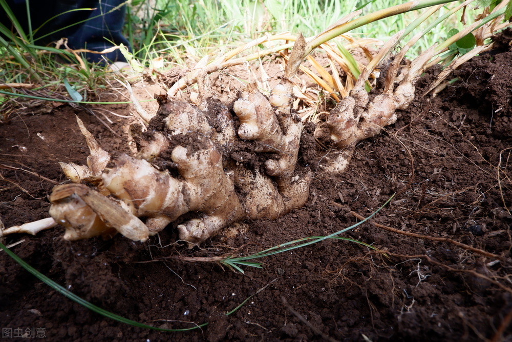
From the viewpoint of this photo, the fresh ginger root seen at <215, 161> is 0.233 m away.
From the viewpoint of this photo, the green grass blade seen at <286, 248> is 0.222 m away.
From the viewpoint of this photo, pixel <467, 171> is 0.280 m away.
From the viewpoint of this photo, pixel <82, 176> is 0.224 m away.
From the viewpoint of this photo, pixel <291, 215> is 0.293 m away.
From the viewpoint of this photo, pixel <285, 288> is 0.228 m away.
